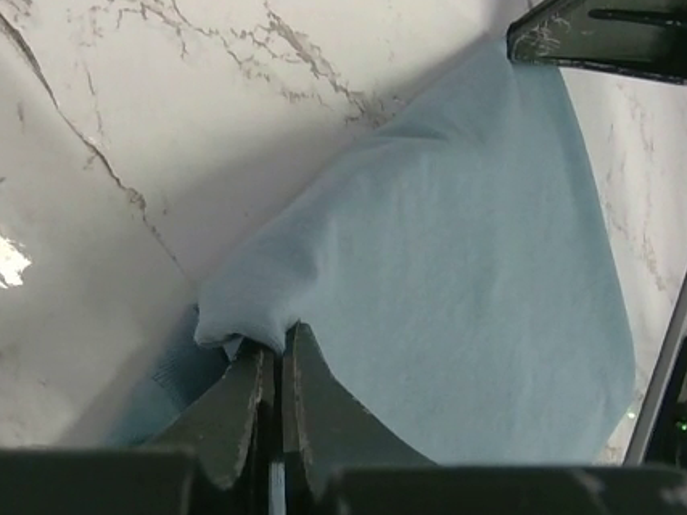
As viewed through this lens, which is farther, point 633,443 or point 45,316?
point 633,443

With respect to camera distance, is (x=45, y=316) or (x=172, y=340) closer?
(x=45, y=316)

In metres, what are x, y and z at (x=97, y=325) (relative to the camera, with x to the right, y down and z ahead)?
(-0.062, 0.017, 0.153)

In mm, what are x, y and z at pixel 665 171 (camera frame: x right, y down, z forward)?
(261, -70, 535)

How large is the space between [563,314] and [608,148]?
0.567 feet

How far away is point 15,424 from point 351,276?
0.319 ft

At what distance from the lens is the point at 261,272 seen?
147mm

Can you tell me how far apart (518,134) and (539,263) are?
0.188ft

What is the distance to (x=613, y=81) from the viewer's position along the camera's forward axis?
1.392 feet

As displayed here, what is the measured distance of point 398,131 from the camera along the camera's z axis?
0.763ft

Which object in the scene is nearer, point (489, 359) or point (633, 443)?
point (489, 359)

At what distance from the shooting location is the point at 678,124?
0.554 m

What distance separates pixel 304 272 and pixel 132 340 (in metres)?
0.049

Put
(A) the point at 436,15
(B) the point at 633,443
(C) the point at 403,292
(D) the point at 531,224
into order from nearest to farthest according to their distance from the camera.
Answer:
(C) the point at 403,292
(A) the point at 436,15
(D) the point at 531,224
(B) the point at 633,443

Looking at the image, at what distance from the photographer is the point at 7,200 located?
13.3 cm

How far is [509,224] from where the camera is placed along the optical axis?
26.6 centimetres

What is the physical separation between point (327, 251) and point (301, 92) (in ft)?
0.204

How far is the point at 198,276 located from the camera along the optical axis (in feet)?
0.577

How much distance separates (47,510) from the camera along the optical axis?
0.031m

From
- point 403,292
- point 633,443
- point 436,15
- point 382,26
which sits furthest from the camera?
point 633,443

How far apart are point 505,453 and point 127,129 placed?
0.692ft

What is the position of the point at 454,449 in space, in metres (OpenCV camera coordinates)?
(0.043, 0.075, 0.249)

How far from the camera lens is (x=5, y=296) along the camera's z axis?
5.29 inches
